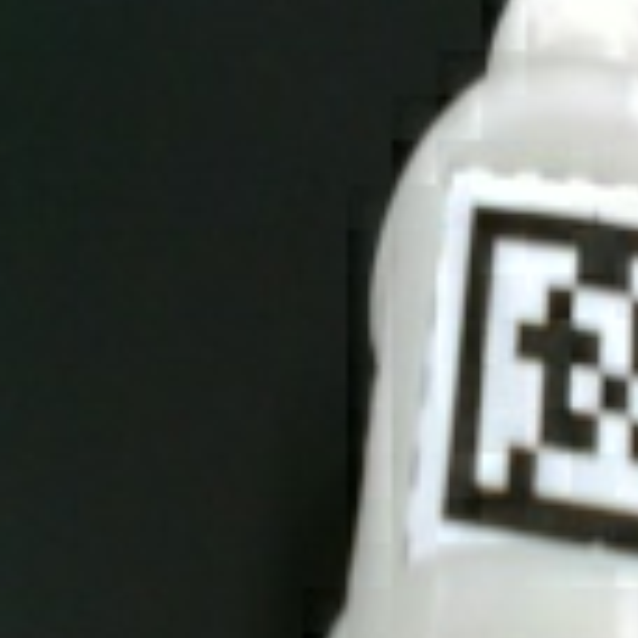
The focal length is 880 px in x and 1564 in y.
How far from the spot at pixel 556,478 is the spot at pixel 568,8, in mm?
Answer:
42 millimeters
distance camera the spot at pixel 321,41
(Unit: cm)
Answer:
14.5 centimeters
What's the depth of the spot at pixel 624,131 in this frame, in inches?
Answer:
3.2 inches
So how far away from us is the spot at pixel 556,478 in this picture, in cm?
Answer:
6.9 centimeters
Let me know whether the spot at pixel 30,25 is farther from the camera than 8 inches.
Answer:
No
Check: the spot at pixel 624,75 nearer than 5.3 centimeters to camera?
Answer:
No
